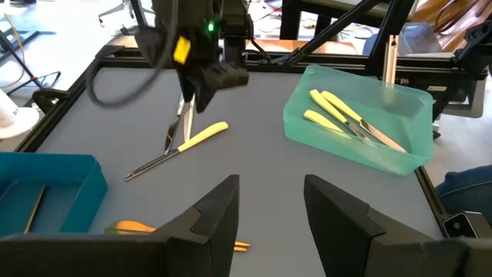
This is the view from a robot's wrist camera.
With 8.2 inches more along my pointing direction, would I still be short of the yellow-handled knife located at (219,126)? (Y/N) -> Y
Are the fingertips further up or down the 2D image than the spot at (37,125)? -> down
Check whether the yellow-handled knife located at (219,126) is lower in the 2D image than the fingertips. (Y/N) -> N
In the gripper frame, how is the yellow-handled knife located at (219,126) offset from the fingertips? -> 2.7 inches to the left, then 3.5 inches down, then 15.3 inches forward
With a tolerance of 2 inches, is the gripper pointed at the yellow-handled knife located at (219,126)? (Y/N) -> N
